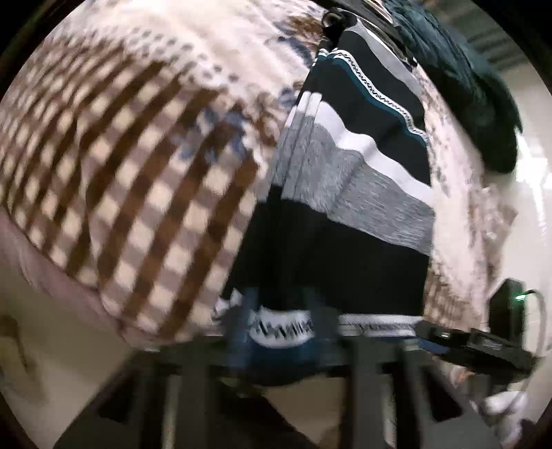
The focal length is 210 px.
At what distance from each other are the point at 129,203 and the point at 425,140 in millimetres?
385

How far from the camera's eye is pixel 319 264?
0.558 feet

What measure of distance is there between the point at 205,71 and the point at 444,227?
423 millimetres

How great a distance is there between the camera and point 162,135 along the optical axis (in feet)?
0.41

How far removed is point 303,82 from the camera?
0.19 m

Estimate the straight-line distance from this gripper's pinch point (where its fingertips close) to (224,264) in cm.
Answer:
4.1

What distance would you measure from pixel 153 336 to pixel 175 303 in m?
0.03

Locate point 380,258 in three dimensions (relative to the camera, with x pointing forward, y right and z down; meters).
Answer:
(0.197, 0.103, 0.027)

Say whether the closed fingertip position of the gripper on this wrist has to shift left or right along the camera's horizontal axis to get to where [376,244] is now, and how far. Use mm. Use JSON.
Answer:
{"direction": "right", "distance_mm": 99}

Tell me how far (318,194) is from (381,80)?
228 millimetres

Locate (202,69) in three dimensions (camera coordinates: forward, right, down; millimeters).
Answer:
(140, -69, -147)

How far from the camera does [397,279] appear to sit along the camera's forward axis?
0.669ft

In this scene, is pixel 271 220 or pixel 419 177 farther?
pixel 419 177

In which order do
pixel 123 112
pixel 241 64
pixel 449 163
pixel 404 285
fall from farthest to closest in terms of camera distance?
pixel 449 163, pixel 404 285, pixel 241 64, pixel 123 112

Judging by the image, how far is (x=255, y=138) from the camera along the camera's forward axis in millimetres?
159

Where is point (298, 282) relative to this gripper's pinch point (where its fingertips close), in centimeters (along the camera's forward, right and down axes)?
(3.0, 1.6, 0.4)

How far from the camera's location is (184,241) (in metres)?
0.13

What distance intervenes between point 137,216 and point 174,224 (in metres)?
0.03

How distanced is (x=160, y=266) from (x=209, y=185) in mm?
65

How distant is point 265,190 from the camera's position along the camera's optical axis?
159 millimetres

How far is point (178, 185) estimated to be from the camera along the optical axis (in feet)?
0.43

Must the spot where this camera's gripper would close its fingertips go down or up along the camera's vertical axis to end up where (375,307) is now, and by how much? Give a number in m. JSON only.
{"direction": "down", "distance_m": 0.041}

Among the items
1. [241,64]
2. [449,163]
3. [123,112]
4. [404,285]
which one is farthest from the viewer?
[449,163]

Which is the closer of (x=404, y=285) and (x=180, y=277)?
(x=180, y=277)

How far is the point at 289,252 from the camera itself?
156 mm

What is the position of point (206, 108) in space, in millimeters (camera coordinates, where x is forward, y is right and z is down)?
(141, -58, -99)

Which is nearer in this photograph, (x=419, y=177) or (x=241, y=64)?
(x=241, y=64)
